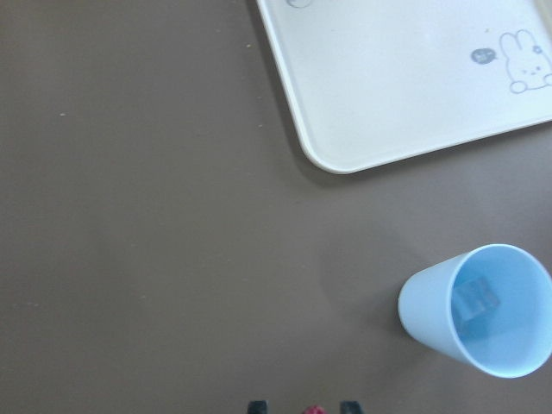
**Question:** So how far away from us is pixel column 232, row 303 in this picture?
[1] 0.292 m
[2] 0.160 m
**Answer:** 1

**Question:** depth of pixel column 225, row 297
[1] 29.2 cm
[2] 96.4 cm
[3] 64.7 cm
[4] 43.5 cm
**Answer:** 1

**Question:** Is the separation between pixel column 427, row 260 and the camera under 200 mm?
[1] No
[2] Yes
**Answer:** 1

